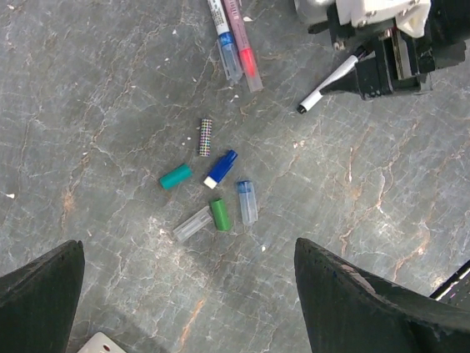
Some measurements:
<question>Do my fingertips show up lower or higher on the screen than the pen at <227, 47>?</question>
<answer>In the image, the fingertips appear lower than the pen at <227, 47>.</answer>
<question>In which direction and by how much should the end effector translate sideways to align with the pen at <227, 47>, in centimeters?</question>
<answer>I'd say 3.6 centimeters to the right.</answer>
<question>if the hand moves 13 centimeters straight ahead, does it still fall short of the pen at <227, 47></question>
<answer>yes</answer>
